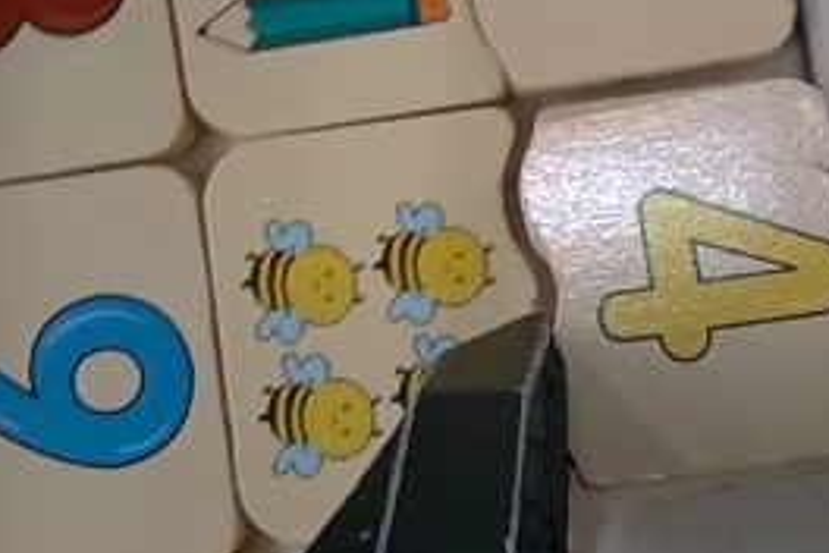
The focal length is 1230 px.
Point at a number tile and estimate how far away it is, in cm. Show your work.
Location: (692, 224)
Endpoints: (679, 96), (725, 470)
Size in the image = √((725 - 679)² + (470 - 96)²) = 377 px
Real size ≈ 3.1 cm
Depth = focal length · real size / size in the image = 1230 · 3.1 / 377 = 10.1 cm
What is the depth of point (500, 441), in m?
0.077
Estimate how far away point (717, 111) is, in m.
0.102
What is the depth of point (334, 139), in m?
0.106
